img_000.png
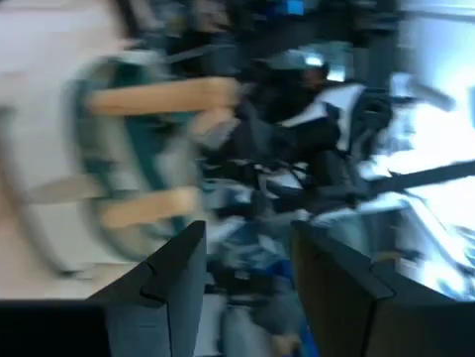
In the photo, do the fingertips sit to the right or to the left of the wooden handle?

right

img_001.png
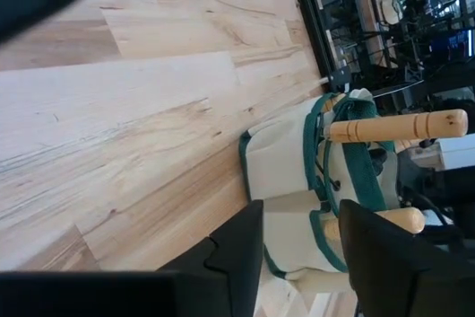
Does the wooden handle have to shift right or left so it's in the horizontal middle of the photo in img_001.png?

left

